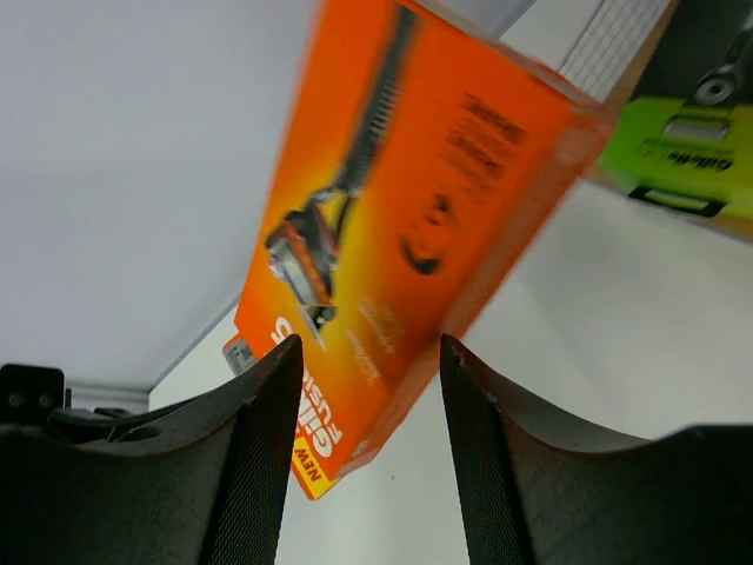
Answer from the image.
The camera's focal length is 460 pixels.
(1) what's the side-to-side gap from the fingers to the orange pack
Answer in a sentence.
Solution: The sideways correction needed to align the end effector with the orange pack is 20 millimetres right.
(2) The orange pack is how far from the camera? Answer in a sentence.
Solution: In camera coordinates, the orange pack has a depth of 135 millimetres.
